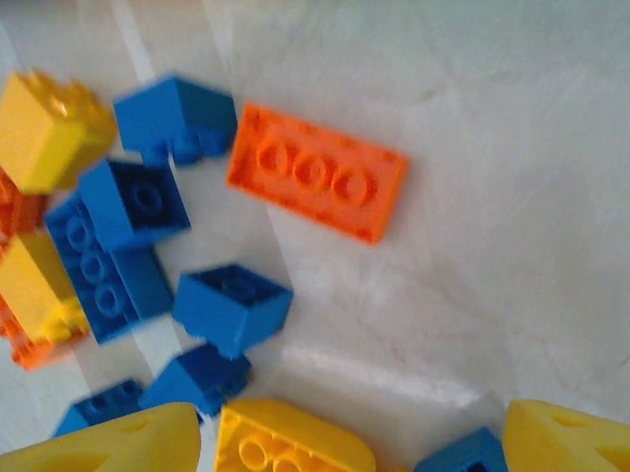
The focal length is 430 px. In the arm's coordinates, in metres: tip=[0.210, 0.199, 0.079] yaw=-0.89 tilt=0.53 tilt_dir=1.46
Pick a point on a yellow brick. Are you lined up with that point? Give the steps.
Yellow brick: at (57, 129)
Where the gripper would land: (419, 342)
Error right in the picture ≈ -0.144 m
Error up in the picture ≈ 0.083 m
Picture right, in the arm's axes = (cos(yaw), sin(yaw)) = (cos(-0.89), sin(-0.89)) = (0.629, -0.777)
Picture up, in the arm's axes = (-sin(yaw), cos(yaw)) = (0.777, 0.629)
Move = error right × picture right + error up × picture up = -0.144 × (0.629, -0.777) + 0.083 × (0.777, 0.629) = (-0.026, 0.164) m
New position = tip + move = (0.210, 0.199) + (-0.026, 0.164) = (0.184, 0.363) m
Length of the move = √((-0.026)² + 0.164²) = 0.166 m
Lined up (within 0.02 m)? 0.166 ≥ 0.02, so no
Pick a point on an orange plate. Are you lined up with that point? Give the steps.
Orange plate: at (340, 179)
Where the gripper would land: (419, 342)
Error right in the picture ≈ -0.025 m
Error up in the picture ≈ 0.058 m
Picture right, in the arm's axes = (cos(yaw), sin(yaw)) = (cos(-0.89), sin(-0.89)) = (0.629, -0.777)
Picture up, in the arm's axes = (-sin(yaw), cos(yaw)) = (0.777, 0.629)
Move = error right × picture right + error up × picture up = -0.025 × (0.629, -0.777) + 0.058 × (0.777, 0.629) = (0.029, 0.056) m
New position = tip + move = (0.210, 0.199) + (0.029, 0.056) = (0.239, 0.255) m
Length of the move = √(0.029² + 0.056²) = 0.063 m
Lined up (within 0.02 m)? 0.063 ≥ 0.02, so no
